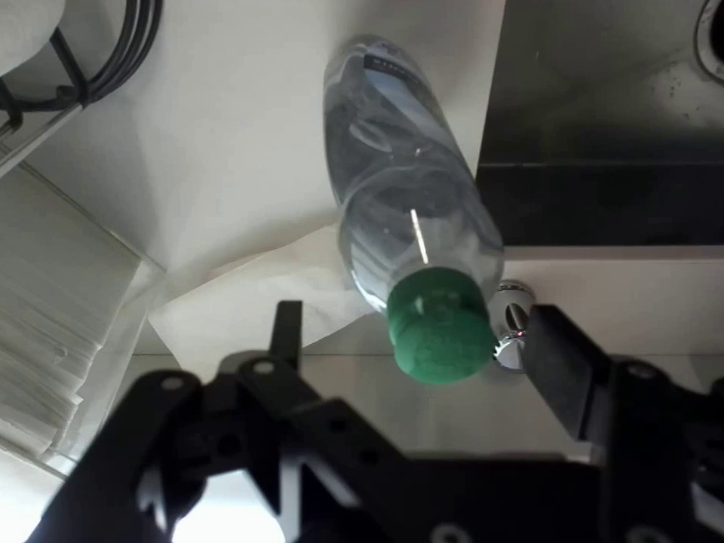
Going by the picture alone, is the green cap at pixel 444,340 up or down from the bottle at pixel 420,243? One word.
Down
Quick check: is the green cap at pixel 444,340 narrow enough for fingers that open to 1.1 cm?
No
